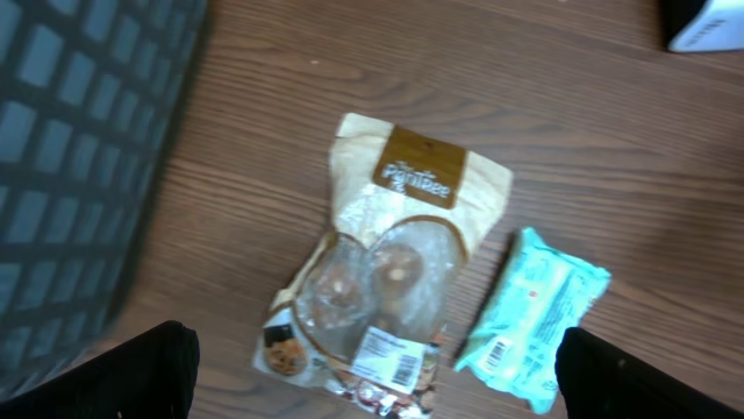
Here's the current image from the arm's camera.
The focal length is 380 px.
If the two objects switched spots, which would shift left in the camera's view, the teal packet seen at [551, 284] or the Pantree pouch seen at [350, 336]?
the teal packet
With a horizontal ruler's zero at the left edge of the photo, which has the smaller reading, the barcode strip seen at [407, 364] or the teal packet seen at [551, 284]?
the barcode strip
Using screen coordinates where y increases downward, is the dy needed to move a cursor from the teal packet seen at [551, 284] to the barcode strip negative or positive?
positive
